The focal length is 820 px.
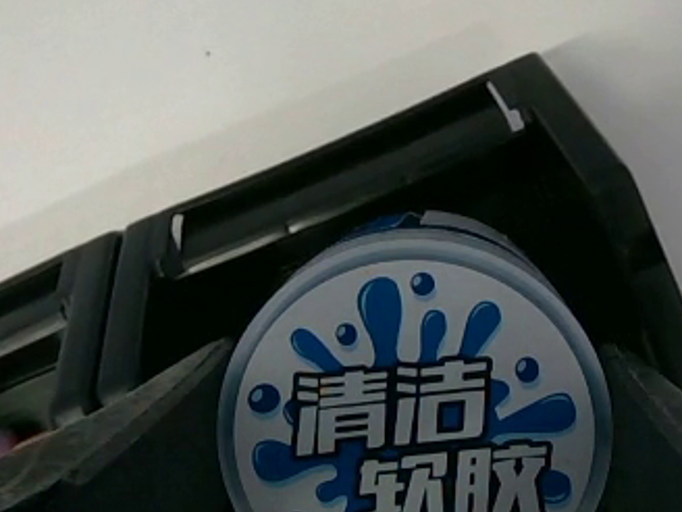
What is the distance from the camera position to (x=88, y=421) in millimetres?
109

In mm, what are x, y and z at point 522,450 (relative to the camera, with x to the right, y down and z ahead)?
(29, 31, 126)

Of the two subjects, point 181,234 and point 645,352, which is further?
point 181,234

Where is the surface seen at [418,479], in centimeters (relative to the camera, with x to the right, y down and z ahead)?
(1.2, 3.5, 12.8)

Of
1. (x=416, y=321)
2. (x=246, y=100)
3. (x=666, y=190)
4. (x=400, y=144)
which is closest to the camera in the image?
(x=416, y=321)

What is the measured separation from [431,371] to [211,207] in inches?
4.18

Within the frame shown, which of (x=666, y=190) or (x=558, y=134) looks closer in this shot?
(x=558, y=134)

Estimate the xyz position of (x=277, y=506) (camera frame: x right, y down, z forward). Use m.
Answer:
(-0.010, 0.040, 0.132)

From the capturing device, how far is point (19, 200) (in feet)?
0.871

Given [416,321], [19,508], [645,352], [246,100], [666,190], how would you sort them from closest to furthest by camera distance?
[19,508], [416,321], [645,352], [666,190], [246,100]

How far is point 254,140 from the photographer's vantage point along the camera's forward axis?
253 mm

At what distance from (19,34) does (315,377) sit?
18.8 cm

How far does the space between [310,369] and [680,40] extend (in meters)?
0.168

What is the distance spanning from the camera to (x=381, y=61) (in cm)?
24.6

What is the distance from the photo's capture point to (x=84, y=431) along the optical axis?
10.5 centimetres

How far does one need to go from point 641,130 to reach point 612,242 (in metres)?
0.085

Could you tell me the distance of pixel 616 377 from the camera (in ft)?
0.410

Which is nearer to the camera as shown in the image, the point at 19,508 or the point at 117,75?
the point at 19,508

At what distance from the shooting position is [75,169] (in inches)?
10.34

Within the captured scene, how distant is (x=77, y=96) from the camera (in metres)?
0.263

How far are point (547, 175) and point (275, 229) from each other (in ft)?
0.222

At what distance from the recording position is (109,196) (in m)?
0.261

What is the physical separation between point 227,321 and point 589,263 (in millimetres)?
97
